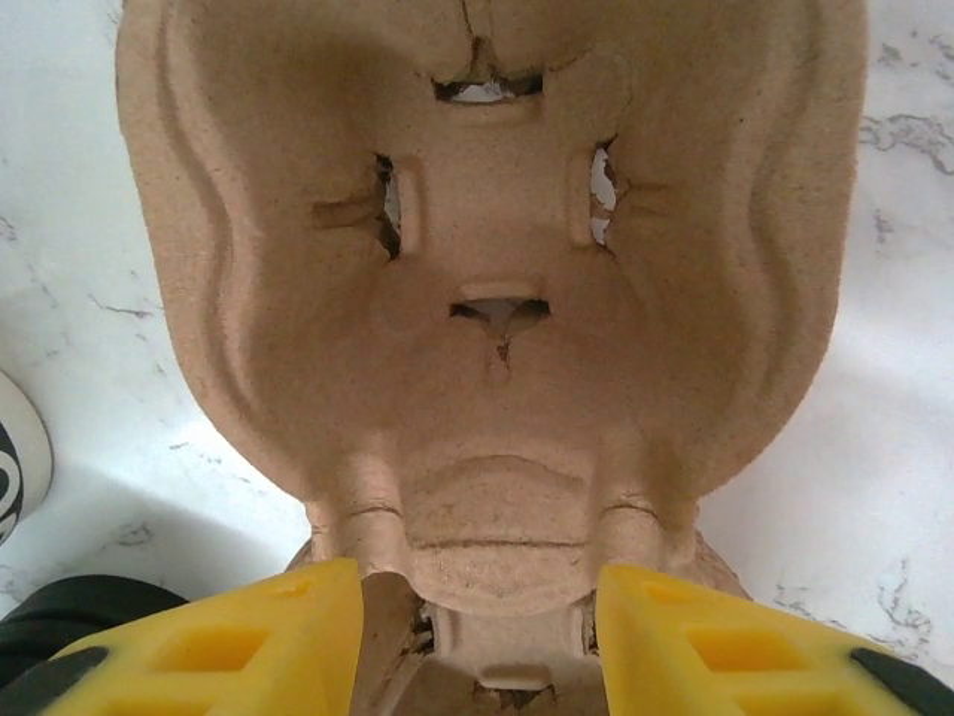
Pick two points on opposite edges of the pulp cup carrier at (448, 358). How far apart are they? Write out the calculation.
Actual size: about 10.1 cm
Opposite edges: (178, 358), (822, 358)
Apparent size = 822 - 178 = 644 px
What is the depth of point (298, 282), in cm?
10.0
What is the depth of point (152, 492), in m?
0.172
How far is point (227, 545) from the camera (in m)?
0.175
